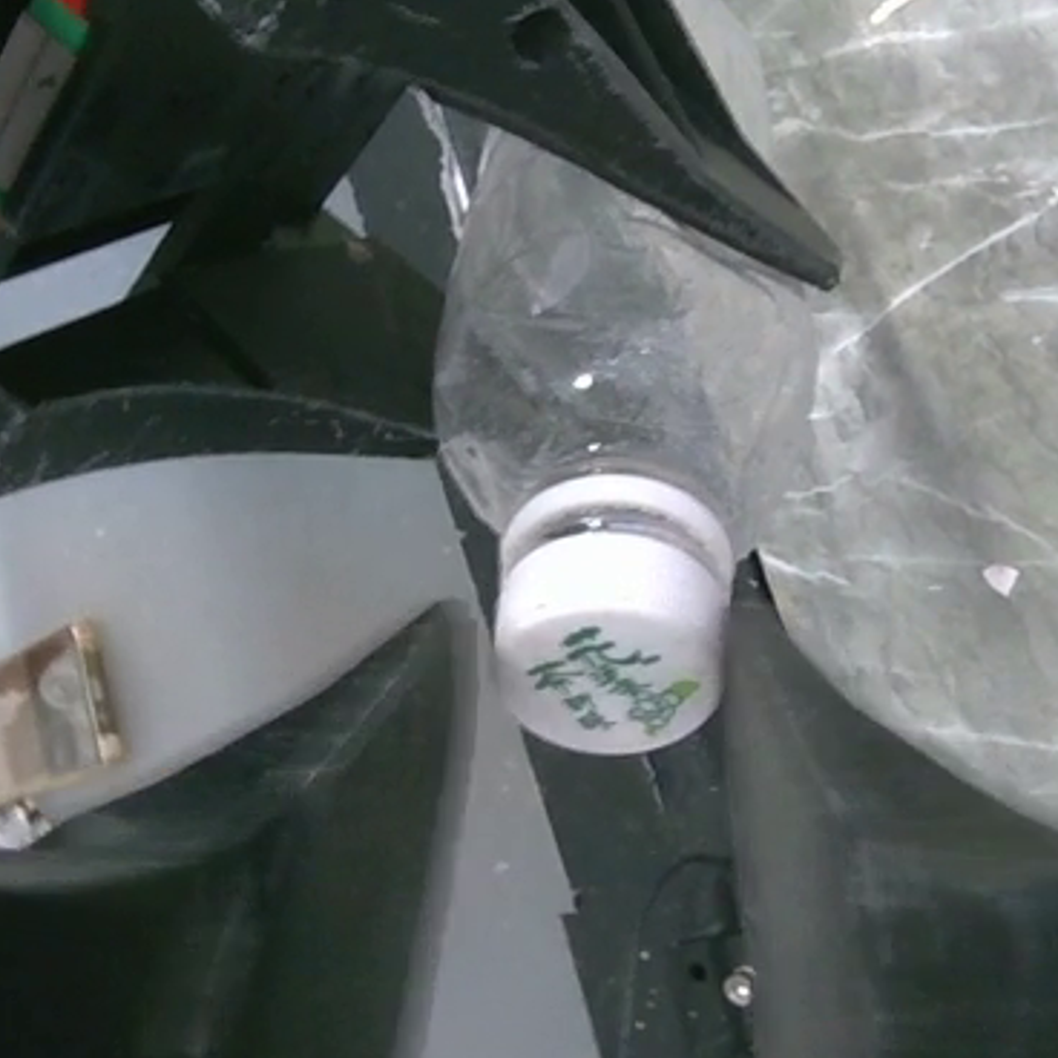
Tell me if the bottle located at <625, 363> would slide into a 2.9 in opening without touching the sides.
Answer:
yep
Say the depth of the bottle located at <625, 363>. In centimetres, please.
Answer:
15.7 cm
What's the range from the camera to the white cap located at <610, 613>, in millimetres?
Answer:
131 mm
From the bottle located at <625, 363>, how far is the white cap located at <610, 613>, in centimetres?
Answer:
4.1 cm
